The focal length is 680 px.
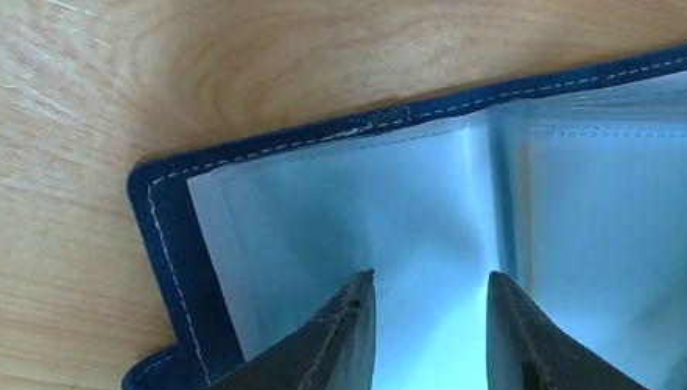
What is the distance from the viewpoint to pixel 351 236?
14.8cm

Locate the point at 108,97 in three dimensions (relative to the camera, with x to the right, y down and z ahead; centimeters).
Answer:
(-4.3, -1.8, 13.3)

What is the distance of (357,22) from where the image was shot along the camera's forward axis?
13.7cm

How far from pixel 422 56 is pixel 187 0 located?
4.7cm

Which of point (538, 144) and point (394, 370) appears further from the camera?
point (394, 370)

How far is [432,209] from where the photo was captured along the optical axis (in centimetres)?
15.0

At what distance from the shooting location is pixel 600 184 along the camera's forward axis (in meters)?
0.134

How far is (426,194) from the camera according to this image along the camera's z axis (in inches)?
5.83

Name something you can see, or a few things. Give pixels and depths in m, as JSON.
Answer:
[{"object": "card holder", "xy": [385, 200], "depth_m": 0.147}]

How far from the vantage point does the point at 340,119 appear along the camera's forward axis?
0.465ft

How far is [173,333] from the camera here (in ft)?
0.495

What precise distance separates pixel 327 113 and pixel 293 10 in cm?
2.2

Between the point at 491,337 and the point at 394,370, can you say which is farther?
the point at 394,370

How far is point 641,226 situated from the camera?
0.427 ft

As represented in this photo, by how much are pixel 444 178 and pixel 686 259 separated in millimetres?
53

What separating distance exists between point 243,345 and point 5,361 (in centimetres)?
4.7

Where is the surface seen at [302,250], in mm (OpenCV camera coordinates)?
(-8, 12, 147)
